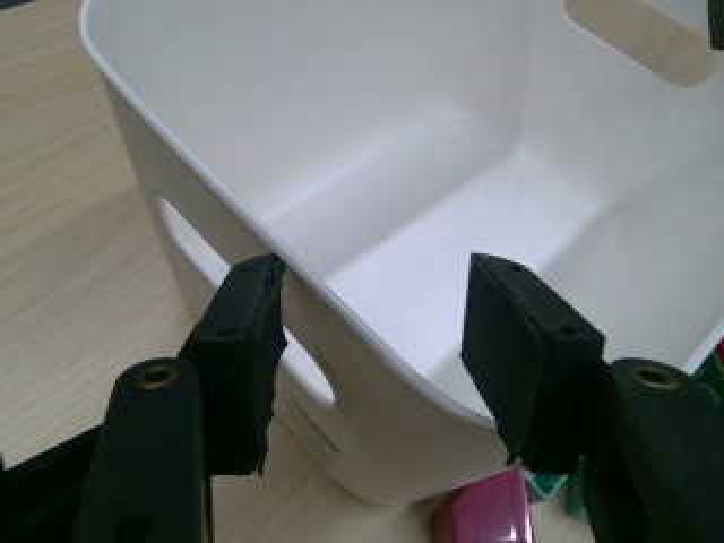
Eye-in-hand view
Question: Give me the difference in range between the spot at x=415, y=462 and the spot at x=528, y=363, the first being farther.
Answer: 5.3 cm

Question: So how far is the spot at x=503, y=93 from the spot at x=75, y=295?
Answer: 28.6 cm

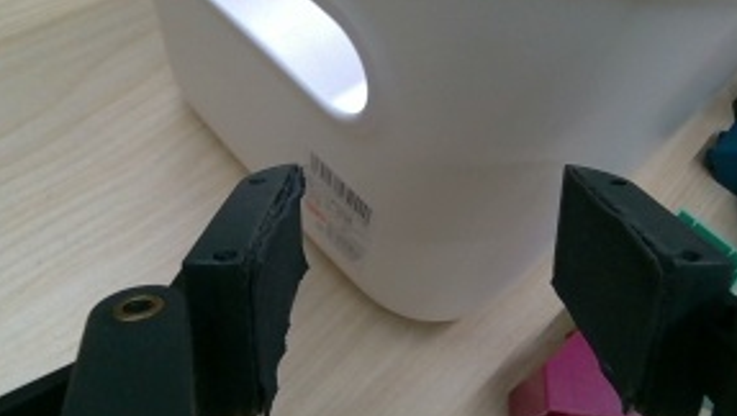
Question: Give me the difference in range between the spot at x=530, y=319 and the spot at x=314, y=150, the first being farther.
Answer: 5.5 cm

Question: So how far is the spot at x=314, y=150 from the spot at x=530, y=319?
Answer: 10.8 cm

